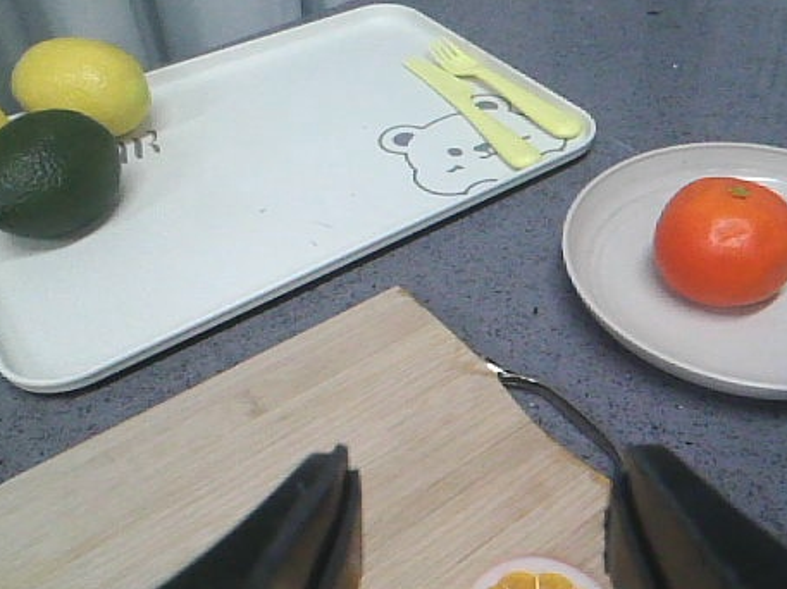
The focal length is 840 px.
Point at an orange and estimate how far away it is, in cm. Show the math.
Pixel: (727, 243)
Edge pixels: (727, 178), (727, 307)
Apparent span = 307 - 178 = 129 px
Actual span ≈ 6.6 cm
Depth = focal length · actual span / apparent span = 840 · 6.6 / 129 = 43.0 cm
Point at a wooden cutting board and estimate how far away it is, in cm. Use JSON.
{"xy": [470, 488], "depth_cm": 34.8}
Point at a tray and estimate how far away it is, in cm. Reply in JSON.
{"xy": [290, 154], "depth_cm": 55.4}
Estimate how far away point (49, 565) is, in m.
0.326
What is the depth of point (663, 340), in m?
0.431
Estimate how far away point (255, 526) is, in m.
0.094
